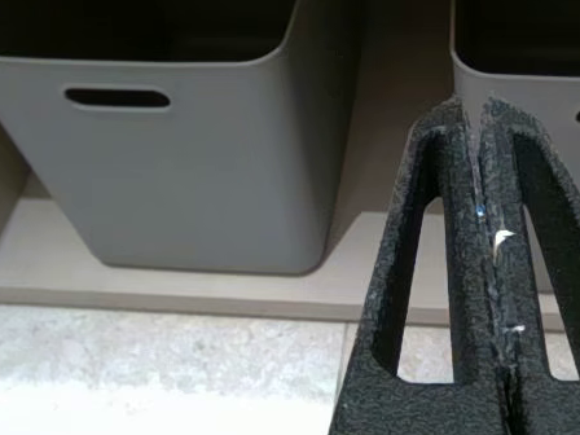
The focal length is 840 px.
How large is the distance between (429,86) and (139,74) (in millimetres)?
408

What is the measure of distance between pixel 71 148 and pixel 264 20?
0.279 meters

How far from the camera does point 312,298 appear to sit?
0.792m

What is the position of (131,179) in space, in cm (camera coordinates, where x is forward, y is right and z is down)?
(71.1, -12.7, -3.3)

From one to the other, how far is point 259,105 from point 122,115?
0.350 feet

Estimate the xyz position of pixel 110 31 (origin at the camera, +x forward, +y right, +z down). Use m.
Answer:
(0.827, -0.170, -0.181)

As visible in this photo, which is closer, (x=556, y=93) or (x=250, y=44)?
(x=556, y=93)

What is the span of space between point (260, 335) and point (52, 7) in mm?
352

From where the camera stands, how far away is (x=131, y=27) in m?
0.863

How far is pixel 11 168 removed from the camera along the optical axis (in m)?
0.894

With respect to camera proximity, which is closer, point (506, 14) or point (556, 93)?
point (556, 93)

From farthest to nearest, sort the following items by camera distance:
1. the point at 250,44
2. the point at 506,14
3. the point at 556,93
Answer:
the point at 250,44 > the point at 506,14 > the point at 556,93

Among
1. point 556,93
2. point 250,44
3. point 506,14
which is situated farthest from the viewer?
point 250,44

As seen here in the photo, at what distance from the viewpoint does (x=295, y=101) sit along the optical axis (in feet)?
2.065

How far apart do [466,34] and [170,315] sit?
1.364 feet

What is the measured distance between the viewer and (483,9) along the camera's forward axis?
2.552 ft

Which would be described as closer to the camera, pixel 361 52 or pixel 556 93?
pixel 556 93

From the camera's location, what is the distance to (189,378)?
80.8 cm

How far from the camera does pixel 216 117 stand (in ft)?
2.046

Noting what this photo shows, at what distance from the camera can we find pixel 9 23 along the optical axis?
68.7cm

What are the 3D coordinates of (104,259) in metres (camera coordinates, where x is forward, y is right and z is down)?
(0.834, -0.172, 0.038)

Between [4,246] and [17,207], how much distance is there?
4.6cm

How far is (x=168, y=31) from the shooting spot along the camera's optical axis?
913 millimetres
